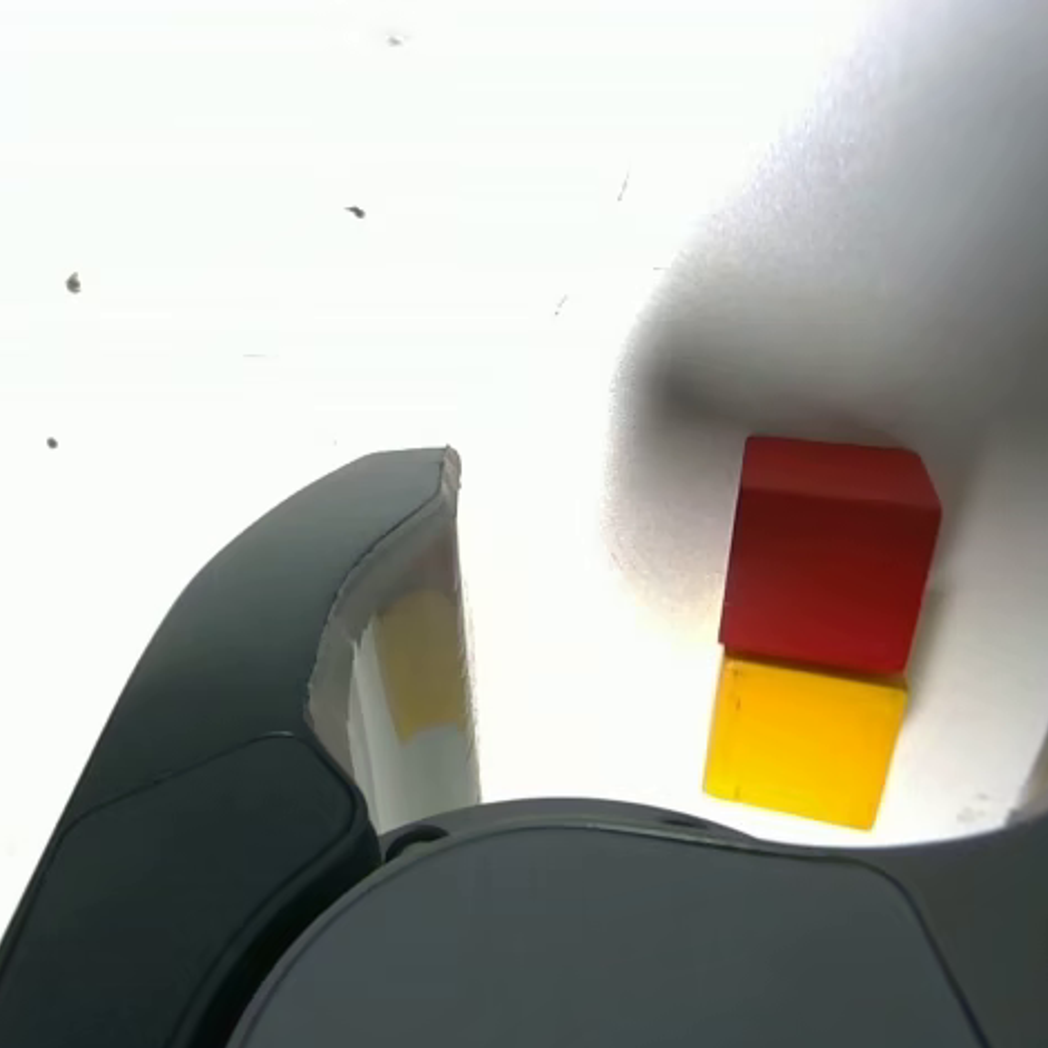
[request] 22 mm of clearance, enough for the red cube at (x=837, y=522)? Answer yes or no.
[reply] No.
